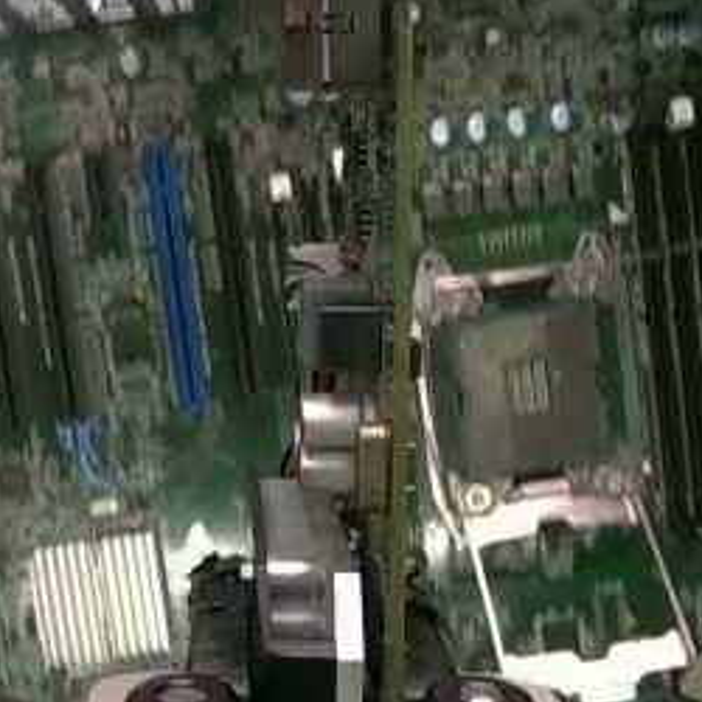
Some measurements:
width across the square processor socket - 1.9 inches
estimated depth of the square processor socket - 15.0 inches
